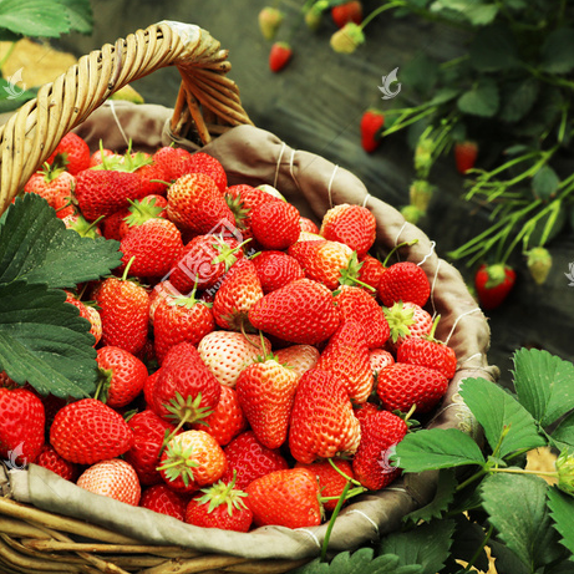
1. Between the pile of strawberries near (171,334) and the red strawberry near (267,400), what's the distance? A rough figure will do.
~3 inches
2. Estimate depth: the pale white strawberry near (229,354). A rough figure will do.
~18 inches
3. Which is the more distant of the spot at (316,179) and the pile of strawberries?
the spot at (316,179)
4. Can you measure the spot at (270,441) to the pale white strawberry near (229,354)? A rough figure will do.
~2 inches
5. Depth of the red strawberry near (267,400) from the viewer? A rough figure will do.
~17 inches
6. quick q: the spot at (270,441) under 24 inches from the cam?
yes
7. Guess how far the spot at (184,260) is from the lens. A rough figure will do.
~20 inches
